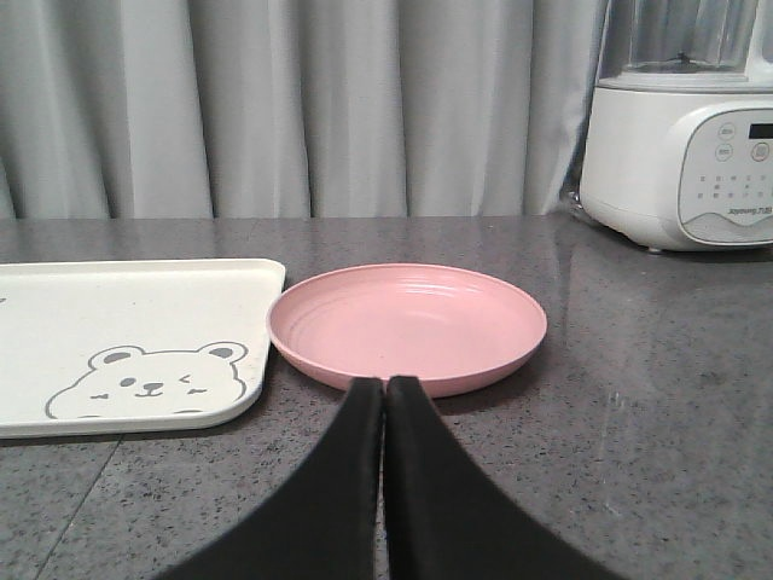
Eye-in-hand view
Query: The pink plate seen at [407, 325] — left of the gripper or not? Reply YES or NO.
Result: NO
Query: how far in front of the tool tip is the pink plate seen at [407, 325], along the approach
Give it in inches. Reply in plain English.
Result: Looking down the gripper's axis, the fingertips are behind the pink plate seen at [407, 325] by 12.3 in.
